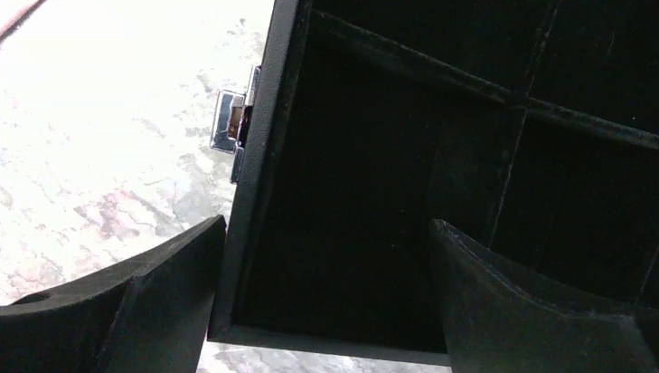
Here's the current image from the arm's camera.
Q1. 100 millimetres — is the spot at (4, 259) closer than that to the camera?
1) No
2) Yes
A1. 1

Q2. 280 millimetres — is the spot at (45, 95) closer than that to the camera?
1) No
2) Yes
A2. 2

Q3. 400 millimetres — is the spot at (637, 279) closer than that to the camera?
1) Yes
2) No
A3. 1

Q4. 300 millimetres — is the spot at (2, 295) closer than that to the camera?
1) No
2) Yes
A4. 2

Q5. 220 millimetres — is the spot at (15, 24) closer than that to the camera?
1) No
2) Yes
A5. 2

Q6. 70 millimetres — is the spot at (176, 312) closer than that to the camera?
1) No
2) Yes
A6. 1

